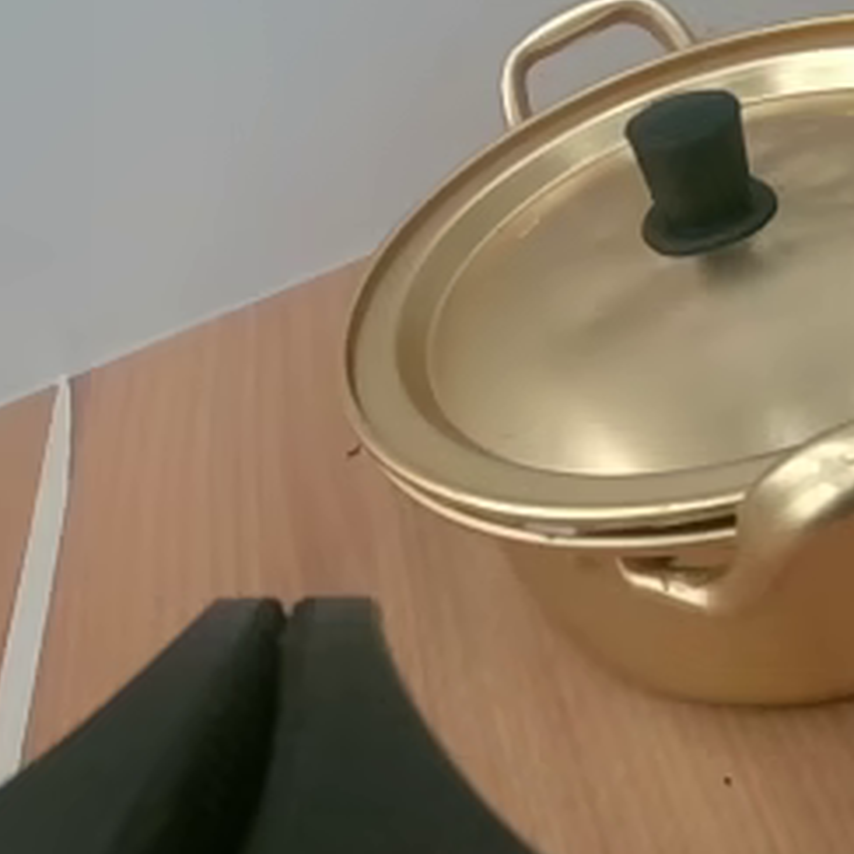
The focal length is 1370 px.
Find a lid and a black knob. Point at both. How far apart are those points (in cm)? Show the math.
Lid: at (610, 323), depth ≈ 27.2 cm
Black knob: at (687, 138), depth ≈ 26.3 cm
Difference across the image ≈ 3.8 cm
Depth difference = 27.2 − 26.3 = 0.9 cm
Straight-line distance = √(difference across the image² + depth difference²) = √(3.8² + 0.9²) = 3.9 cm
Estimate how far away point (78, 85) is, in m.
0.460
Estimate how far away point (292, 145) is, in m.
0.482
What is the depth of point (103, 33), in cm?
45.2
